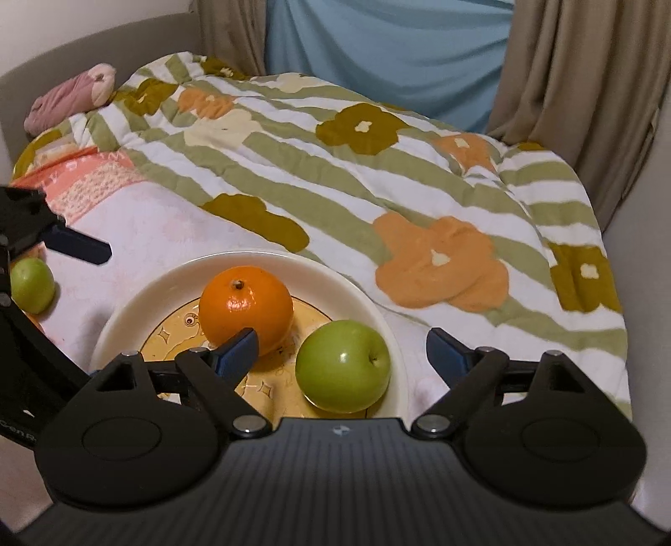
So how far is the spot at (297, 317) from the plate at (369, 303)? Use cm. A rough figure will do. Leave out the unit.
5
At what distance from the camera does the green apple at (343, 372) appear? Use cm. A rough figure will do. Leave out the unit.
15
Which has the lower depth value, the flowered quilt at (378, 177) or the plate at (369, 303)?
plate
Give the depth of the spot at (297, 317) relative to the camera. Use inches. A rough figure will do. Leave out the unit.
9
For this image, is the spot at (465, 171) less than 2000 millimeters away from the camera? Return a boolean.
True
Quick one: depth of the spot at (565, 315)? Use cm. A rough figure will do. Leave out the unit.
47
